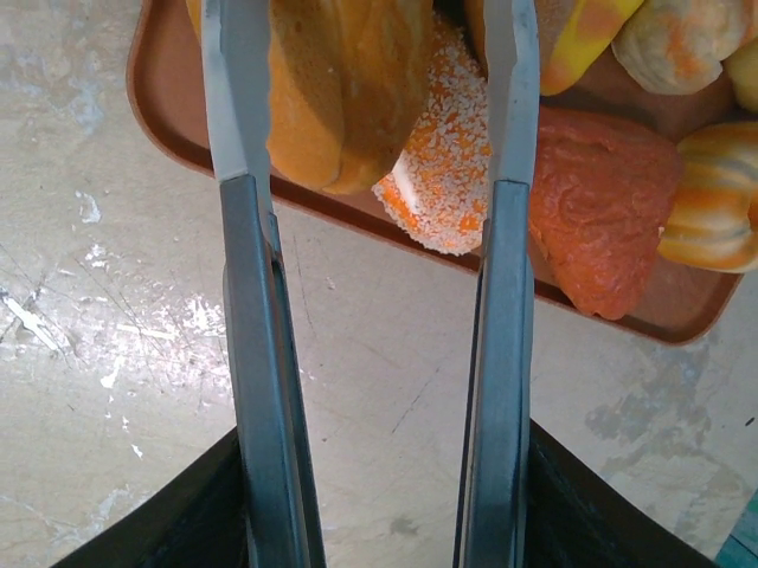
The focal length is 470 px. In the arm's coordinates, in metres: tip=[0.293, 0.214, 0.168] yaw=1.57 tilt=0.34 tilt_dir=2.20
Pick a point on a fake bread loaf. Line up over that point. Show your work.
Fake bread loaf: pixel (344, 95)
Going straight down, the gripper lands at: (303, 261)
Error right in the picture ≈ 0.007 m
Error up in the picture ≈ 0.073 m
Picture right, in the arm's axes = (cos(yaw), sin(yaw)) = (cos(1.57), sin(1.57)) = (0.001, 1.000)
Picture up, in the arm's axes = (-sin(yaw), cos(yaw)) = (-1.000, 0.001)
Move = error right * picture right + error up * picture up = 0.007 * (0.001, 1.000) + 0.073 * (-1.000, 0.001) = (-0.073, 0.007) m
Target = tip + move = (0.293, 0.214) + (-0.073, 0.007) = (0.220, 0.221) m
Length of the move = sqrt((-0.073)^2 + 0.007^2) = 0.073 m
Already lined up (within 0.02 m)? 0.073 >= 0.02, so no
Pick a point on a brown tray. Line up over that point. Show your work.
Brown tray: pixel (166, 83)
Going straight down, the gripper lands at: (303, 261)
Error right in the picture ≈ -0.055 m
Error up in the picture ≈ 0.086 m
Picture right, in the arm's axes = (cos(yaw), sin(yaw)) = (cos(1.57), sin(1.57)) = (0.001, 1.000)
Picture up, in the arm's axes = (-sin(yaw), cos(yaw)) = (-1.000, 0.001)
Move = error right * picture right + error up * picture up = -0.055 * (0.001, 1.000) + 0.086 * (-1.000, 0.001) = (-0.086, -0.055) m
Target = tip + move = (0.293, 0.214) + (-0.086, -0.055) = (0.207, 0.159) m
Length of the move = sqrt((-0.086)^2 + (-0.055)^2) = 0.102 m
Already lined up (within 0.02 m)? 0.102 >= 0.02, so no
